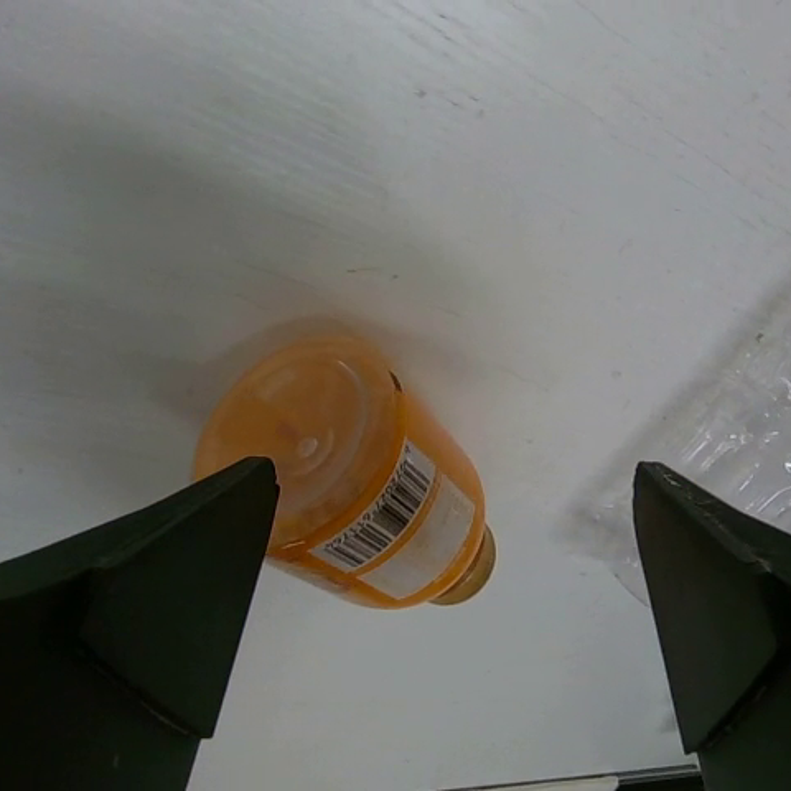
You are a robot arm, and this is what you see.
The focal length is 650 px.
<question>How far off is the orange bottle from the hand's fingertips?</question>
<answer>0.03 m</answer>
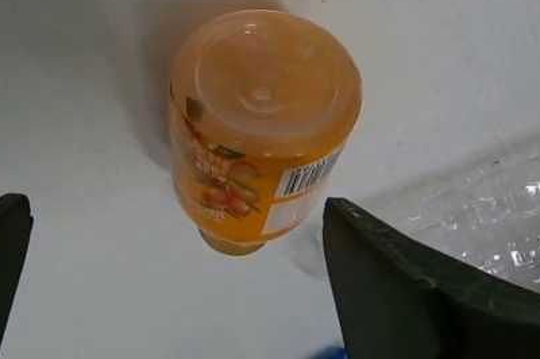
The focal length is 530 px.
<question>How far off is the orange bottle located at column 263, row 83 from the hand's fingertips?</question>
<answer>0.05 m</answer>
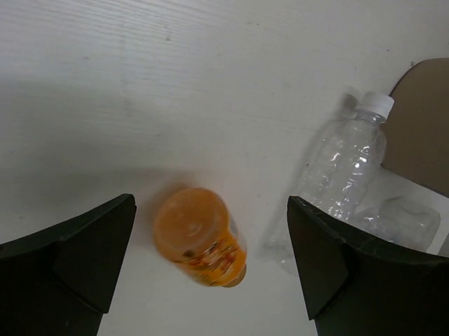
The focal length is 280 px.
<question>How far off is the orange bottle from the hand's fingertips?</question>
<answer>0.06 m</answer>
